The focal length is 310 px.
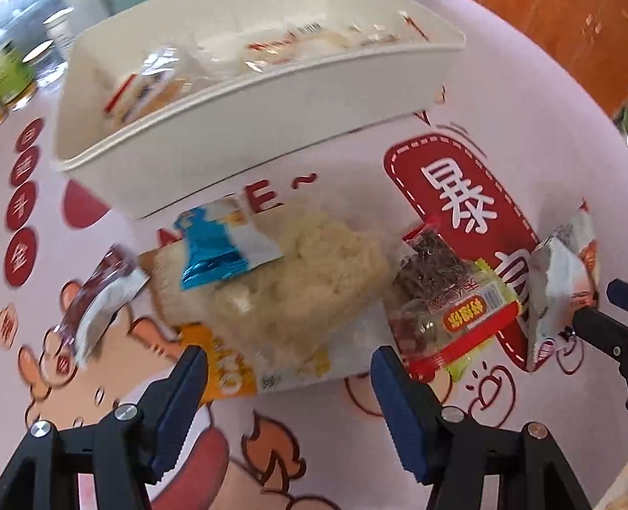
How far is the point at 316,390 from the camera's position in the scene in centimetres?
16.8

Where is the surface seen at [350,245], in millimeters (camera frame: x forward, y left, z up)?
(153, -18, 5)

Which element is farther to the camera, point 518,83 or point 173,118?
point 518,83

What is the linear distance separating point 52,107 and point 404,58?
42.7 centimetres

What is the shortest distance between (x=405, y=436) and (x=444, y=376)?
11.7 cm

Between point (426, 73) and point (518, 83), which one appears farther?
point (518, 83)

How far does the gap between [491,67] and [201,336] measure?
45.1 centimetres

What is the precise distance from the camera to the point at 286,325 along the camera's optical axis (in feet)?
0.448

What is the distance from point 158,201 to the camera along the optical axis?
199 mm

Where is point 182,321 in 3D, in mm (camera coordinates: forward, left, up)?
(164, 74, -37)

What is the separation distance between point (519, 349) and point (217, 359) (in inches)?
7.87

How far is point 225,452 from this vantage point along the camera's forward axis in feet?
0.493

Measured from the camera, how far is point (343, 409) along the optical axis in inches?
6.46

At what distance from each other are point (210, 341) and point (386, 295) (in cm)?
10.3

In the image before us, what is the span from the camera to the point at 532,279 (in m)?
0.177

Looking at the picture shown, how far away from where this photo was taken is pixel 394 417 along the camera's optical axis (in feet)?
0.272

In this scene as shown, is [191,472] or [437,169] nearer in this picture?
[191,472]

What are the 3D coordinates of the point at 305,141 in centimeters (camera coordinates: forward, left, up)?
(22.5, 0.5, 8.5)

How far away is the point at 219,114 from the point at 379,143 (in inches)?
5.26

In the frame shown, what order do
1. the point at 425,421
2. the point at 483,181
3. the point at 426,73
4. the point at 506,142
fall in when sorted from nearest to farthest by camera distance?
the point at 425,421, the point at 426,73, the point at 483,181, the point at 506,142

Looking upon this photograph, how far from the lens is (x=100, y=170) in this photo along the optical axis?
0.464ft

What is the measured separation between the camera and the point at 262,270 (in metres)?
0.145

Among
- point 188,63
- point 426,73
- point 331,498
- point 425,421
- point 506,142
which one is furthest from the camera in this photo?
point 506,142
